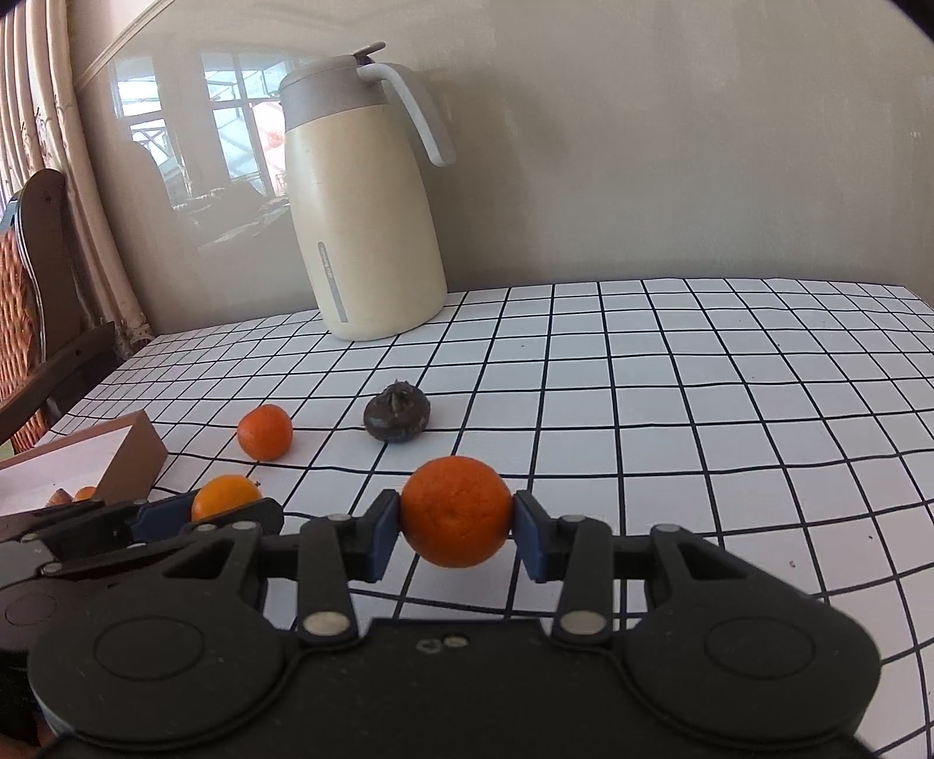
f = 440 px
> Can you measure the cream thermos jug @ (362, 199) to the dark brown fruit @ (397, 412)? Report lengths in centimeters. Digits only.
20.3
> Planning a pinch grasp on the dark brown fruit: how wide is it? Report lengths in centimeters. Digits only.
4.3
